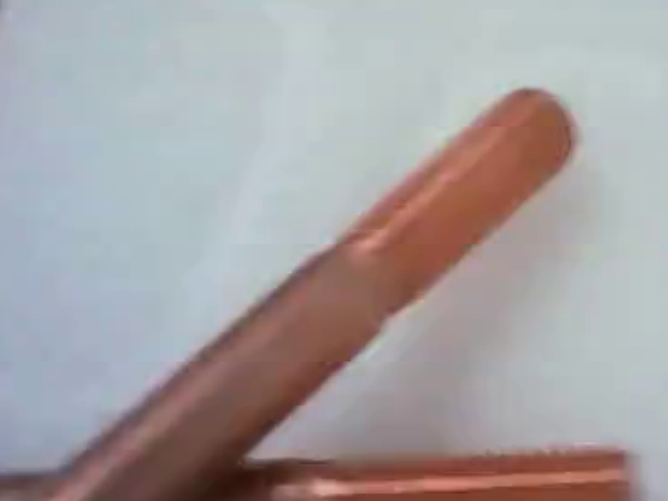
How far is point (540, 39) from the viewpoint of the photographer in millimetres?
176

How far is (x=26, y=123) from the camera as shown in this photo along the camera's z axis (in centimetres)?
19.9

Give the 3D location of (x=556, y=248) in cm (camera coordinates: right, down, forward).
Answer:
(5.5, 0.0, 20.3)

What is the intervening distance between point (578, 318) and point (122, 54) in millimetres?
129

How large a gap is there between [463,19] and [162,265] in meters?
0.097

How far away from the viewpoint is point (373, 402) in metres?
0.232

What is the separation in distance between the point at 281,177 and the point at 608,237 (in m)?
0.081

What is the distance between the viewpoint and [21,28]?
0.613 ft

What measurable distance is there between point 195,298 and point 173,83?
5.7 centimetres

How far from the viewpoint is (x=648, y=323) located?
211mm

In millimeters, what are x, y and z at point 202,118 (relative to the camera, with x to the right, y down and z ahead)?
(-30, -31, 194)

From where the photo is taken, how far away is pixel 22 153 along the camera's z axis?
0.665ft

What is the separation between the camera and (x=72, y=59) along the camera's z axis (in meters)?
0.189

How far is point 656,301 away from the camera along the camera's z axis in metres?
0.208

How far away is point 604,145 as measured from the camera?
0.188 meters

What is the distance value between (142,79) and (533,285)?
107 millimetres

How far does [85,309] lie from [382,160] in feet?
0.288

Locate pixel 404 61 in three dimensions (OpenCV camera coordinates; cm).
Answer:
(1.6, -4.2, 18.2)
